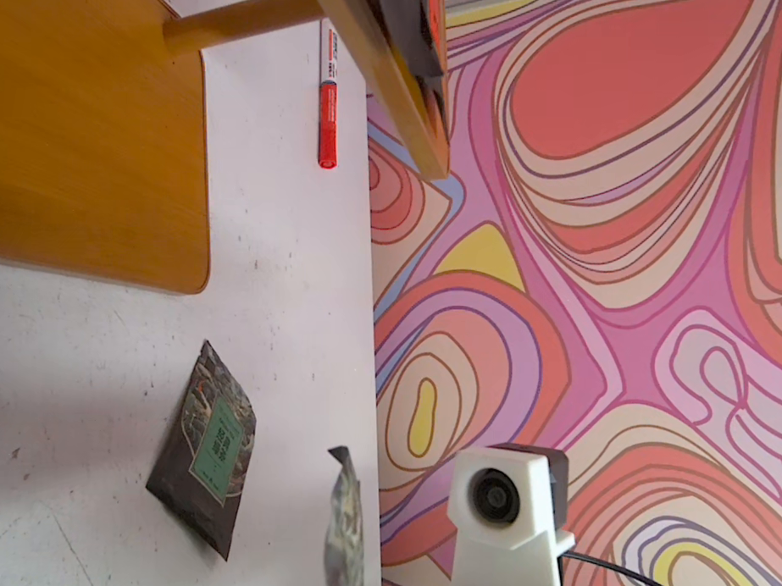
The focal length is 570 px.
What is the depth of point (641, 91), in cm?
67.6
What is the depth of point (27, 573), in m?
0.203
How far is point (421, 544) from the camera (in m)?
0.727
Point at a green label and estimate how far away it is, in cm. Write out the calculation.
Location: (219, 445)
Edges: (206, 488), (230, 408)
Apparent size = √((230 − 206)² + (488 − 408)²) = 84 px
Real size ≈ 4.6 cm
Distance = focal length × real size ÷ apparent size = 570 × 4.6 ÷ 84 = 31.2 cm
